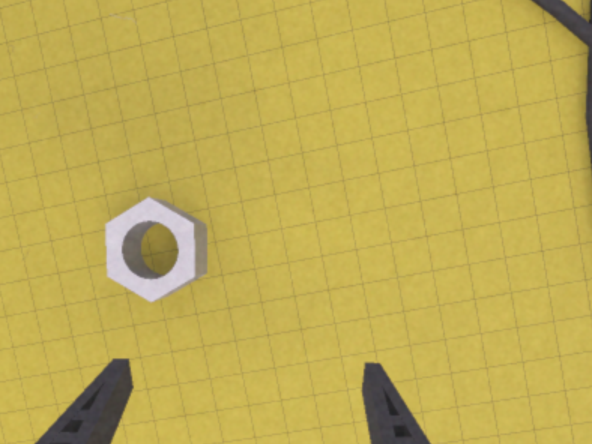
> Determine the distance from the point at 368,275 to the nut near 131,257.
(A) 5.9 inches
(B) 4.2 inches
(B) 4.2 inches
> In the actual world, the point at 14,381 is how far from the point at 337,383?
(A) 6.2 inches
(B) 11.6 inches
(A) 6.2 inches
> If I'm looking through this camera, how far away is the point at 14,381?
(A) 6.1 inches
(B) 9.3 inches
(B) 9.3 inches
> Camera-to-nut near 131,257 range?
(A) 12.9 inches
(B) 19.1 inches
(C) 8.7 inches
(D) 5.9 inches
(C) 8.7 inches
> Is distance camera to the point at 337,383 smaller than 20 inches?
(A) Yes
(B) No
(A) Yes
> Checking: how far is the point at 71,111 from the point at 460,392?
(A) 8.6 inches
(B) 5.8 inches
(A) 8.6 inches
